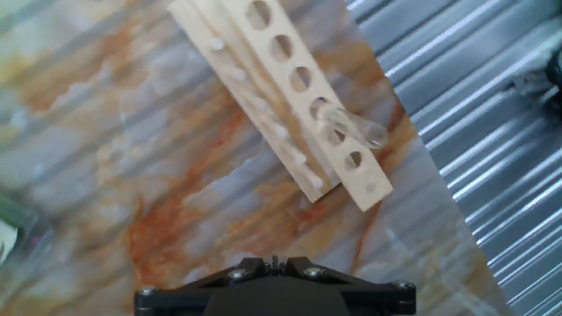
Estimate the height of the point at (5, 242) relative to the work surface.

Approx. 1.8 centimeters.

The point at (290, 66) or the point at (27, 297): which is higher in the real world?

The point at (290, 66).

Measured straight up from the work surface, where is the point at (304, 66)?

Approx. 8.3 centimeters.

